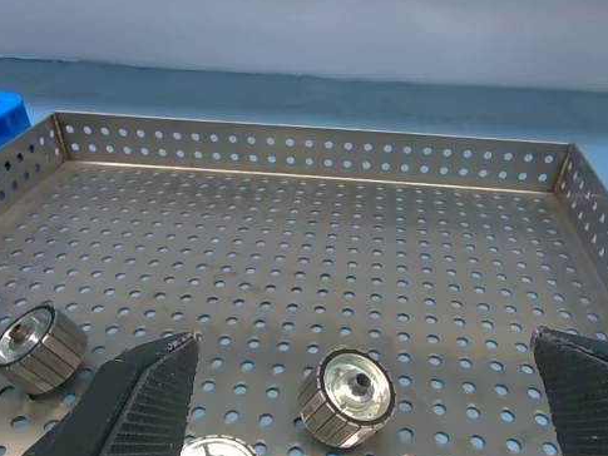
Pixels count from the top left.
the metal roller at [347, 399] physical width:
0.035 m
